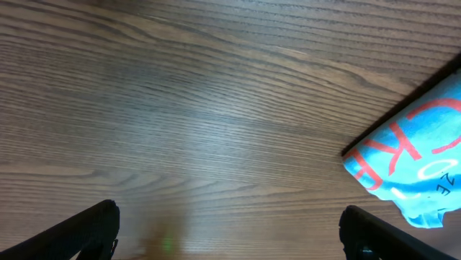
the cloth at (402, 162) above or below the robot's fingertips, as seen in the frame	above
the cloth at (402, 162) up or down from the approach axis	down
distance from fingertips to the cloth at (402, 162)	9.7 inches
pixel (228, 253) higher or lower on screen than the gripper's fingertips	lower
